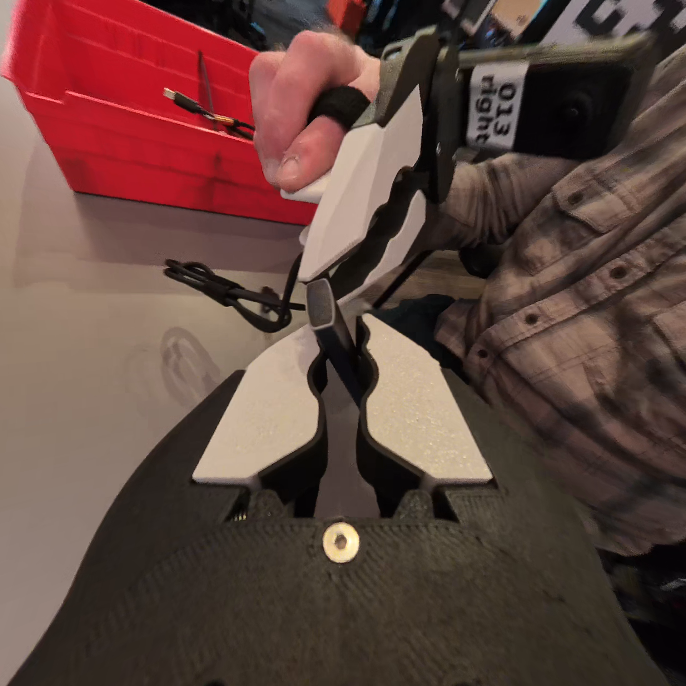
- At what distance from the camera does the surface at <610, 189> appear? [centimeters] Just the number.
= 30.5
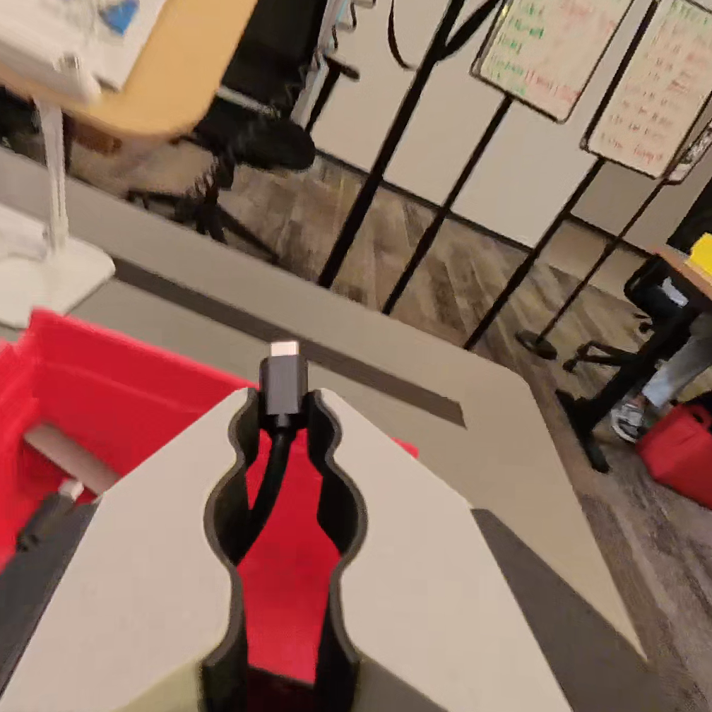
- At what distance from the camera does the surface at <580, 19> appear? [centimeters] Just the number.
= 143.9
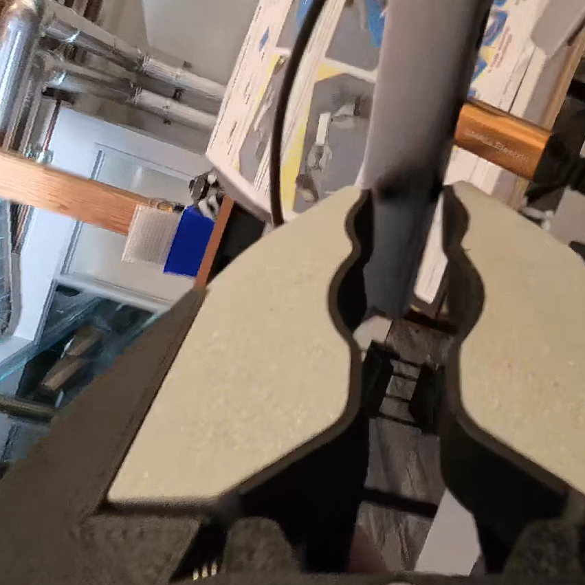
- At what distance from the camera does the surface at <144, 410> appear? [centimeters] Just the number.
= 8.0
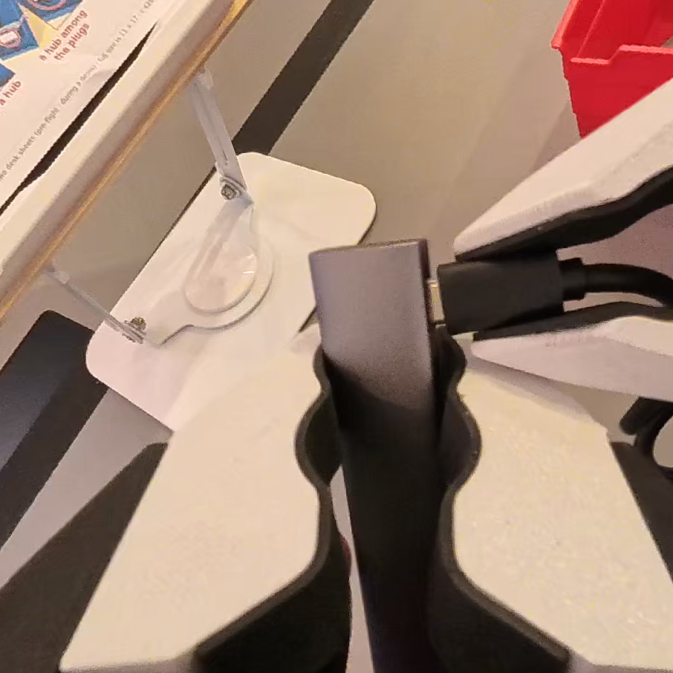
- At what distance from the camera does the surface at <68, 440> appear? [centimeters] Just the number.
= 46.6
